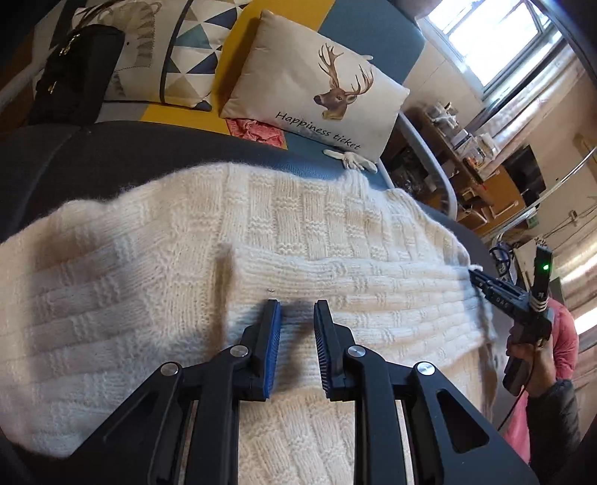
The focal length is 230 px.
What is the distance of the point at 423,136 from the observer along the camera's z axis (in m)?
1.016

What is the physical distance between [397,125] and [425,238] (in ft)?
2.022

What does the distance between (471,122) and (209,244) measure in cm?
167.3

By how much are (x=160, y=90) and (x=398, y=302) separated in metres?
0.599

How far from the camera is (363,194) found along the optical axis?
203 mm

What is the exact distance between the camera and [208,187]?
5.08 inches

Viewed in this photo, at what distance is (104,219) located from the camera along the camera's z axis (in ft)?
0.289

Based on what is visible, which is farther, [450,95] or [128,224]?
[450,95]

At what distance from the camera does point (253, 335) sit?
0.090 meters

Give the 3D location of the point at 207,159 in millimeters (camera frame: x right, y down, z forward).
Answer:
(-72, -72, 166)

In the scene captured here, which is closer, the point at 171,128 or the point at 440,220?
the point at 171,128

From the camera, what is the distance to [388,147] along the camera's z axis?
115.5 centimetres

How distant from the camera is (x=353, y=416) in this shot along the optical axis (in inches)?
4.44

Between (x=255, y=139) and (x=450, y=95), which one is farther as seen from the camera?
(x=450, y=95)

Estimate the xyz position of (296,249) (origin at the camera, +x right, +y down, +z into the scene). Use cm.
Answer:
(0.0, 0.1, 14.8)

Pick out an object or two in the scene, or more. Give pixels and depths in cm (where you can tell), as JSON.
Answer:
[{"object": "white chunky-knit sweater", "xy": [317, 224], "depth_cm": 16.4}, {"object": "pink cloth", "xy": [258, 131], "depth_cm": 49.0}, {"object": "triangle-patterned pillow", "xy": [187, 56]}, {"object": "deer pillow", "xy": [321, 90], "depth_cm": 45.9}, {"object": "black bag", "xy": [71, 75]}, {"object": "dark table", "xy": [93, 160]}]

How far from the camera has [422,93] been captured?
84.7cm

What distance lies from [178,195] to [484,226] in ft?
7.041
